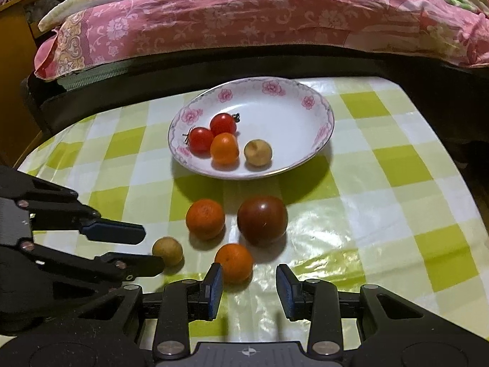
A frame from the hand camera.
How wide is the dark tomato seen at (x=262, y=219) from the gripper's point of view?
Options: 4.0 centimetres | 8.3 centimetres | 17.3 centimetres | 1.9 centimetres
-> 4.0 centimetres
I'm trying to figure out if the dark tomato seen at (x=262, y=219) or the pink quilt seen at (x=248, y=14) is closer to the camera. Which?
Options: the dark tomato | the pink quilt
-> the dark tomato
